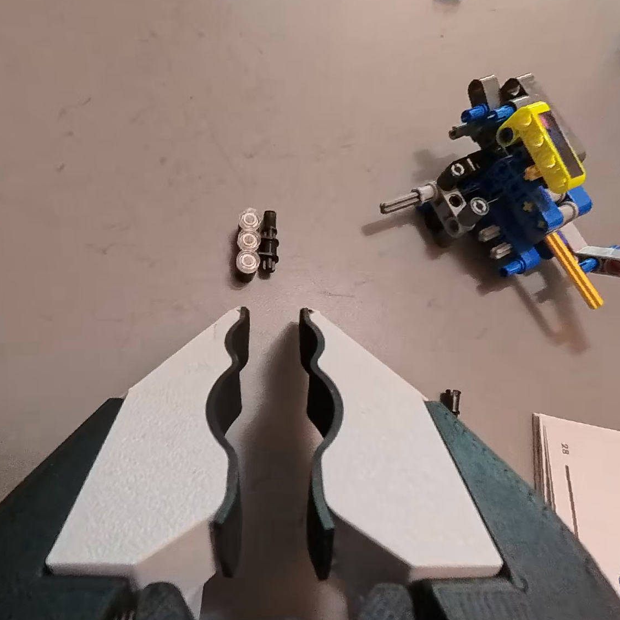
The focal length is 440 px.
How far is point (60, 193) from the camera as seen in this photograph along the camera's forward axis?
0.154m

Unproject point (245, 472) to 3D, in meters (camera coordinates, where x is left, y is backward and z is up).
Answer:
(0.021, -0.135, -0.053)

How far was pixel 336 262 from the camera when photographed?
6.82 inches

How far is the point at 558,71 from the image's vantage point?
0.249 m

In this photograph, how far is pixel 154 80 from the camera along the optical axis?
18.2 cm

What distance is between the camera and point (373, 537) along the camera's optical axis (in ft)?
0.211

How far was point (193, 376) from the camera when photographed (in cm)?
9.7

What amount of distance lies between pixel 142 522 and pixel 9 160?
14.7 centimetres

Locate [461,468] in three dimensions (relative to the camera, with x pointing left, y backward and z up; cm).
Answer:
(-2.6, -7.8, -2.9)

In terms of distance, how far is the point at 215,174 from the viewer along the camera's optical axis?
0.569ft

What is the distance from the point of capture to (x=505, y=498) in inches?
2.87

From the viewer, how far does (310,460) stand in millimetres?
142

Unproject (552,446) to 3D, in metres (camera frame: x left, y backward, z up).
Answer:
(-0.087, -0.164, -0.051)
